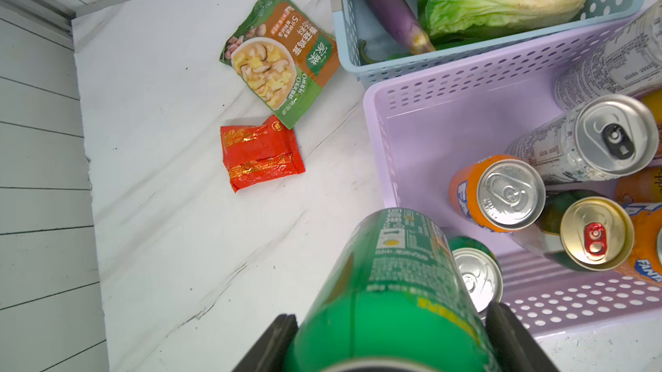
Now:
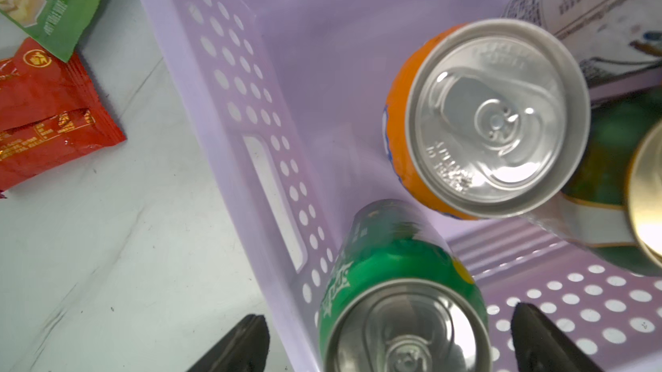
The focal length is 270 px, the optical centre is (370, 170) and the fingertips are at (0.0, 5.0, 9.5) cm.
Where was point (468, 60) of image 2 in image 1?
[501, 171]
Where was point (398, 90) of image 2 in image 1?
[473, 177]
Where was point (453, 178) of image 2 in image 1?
[492, 212]
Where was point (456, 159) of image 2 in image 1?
[494, 205]
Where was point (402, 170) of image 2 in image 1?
[471, 206]
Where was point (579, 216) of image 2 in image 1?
[545, 238]
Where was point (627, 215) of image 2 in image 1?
[560, 238]
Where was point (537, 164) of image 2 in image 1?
[525, 212]
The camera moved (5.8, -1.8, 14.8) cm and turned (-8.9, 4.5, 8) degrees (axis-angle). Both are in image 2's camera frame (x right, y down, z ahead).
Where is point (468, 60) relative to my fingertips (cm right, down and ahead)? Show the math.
Same point in image 1: (501, 171)
Lens distortion: small, but non-square pixels can throw off triangulation
Estimated depth ≈ 7.8 cm
Right of the camera ≈ 2.9 cm
Down from the camera ≈ -3.0 cm
From the fingertips = (right, down, depth) − fingertips = (2.9, -3.0, 7.8) − (0.0, 5.0, 9.5) = (2.9, -8.0, -1.7) cm
If I closed now, would that point be between the fingertips? no
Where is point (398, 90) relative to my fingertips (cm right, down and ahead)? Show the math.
Same point in image 1: (473, 177)
Lens distortion: small
With the camera's turn undone = (473, 177) rotated by (8.9, -4.5, -8) degrees = (448, 123)
Shift in x = 448 − 398 = 50 px
Pixels from centre = 448 − 370 = 78 px
Depth = (focal length × move right − pixels from centre × move ahead) / shift = (270 × 5.8 − 78 × 14.8) / 50 = (1566 − 1154.4) / 50 = 411.6 / 50 = 8.2 cm
Right of the camera ≈ 0.9 cm
Down from the camera ≈ -2.2 cm
From the fingertips = (right, down, depth) − fingertips = (0.9, -2.2, 8.2) − (0.0, 5.0, 9.5) = (0.9, -7.2, -1.3) cm
If I closed now, would that point be between the fingertips? no
